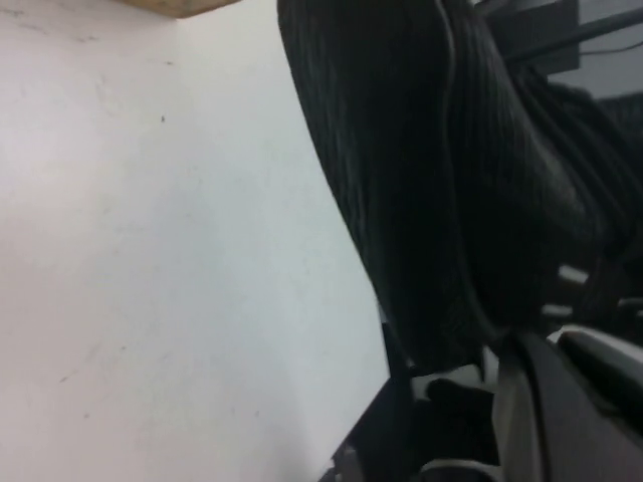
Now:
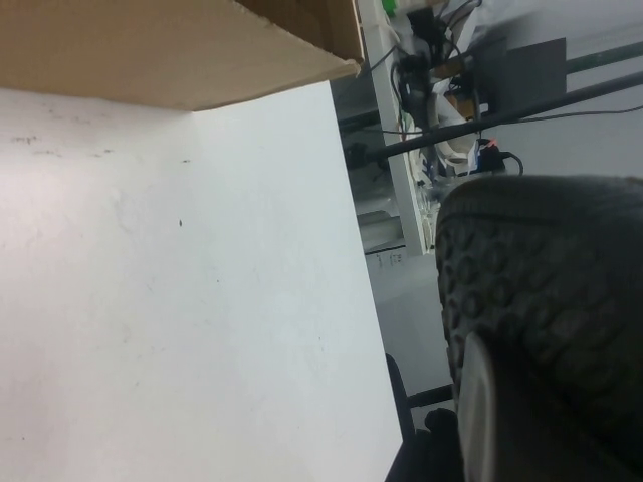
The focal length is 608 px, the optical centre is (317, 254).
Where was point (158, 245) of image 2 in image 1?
[140, 134]
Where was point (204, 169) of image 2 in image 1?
[188, 75]
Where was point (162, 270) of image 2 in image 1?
[144, 157]
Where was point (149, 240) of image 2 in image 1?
[131, 127]
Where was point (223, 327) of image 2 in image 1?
[206, 223]
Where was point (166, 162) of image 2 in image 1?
[150, 60]
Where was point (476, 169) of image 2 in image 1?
hidden
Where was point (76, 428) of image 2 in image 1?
[60, 273]
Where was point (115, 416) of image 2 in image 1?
[97, 272]
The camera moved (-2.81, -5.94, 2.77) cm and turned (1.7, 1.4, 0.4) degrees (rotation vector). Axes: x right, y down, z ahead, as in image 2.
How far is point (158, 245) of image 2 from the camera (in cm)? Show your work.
In image 1: (140, 134)
Lens distortion: small
Corrected for the turn = (140, 134) rotated by (-1.7, -1.4, -0.4) degrees = (124, 153)
Disparity in y = 153 − 245 = -92 px
Pixels from centre = 153 − 254 = -101 px
Depth = (focal length × move down − pixels from centre × move ahead) ÷ disparity = (608 × (-5.94) − (-101) × 2.77) ÷ (-92) = (-3611.52 − (-279.77)) ÷ (-92) = -3331.75 ÷ (-92) = 36.2 cm
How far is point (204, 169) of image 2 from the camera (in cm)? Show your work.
In image 1: (188, 75)
Lens distortion: small
Corrected for the turn = (188, 75) rotated by (-1.7, -1.4, -0.4) degrees = (172, 94)
Disparity in y = 94 − 169 = -75 px
Pixels from centre = 94 − 254 = -160 px
Depth = (focal length × move down − pixels from centre × move ahead) ÷ disparity = (608 × (-5.94) − (-160) × 2.77) ÷ (-75) = (-3611.52 − (-443.2)) ÷ (-75) = -3168.32 ÷ (-75) = 42.2 cm
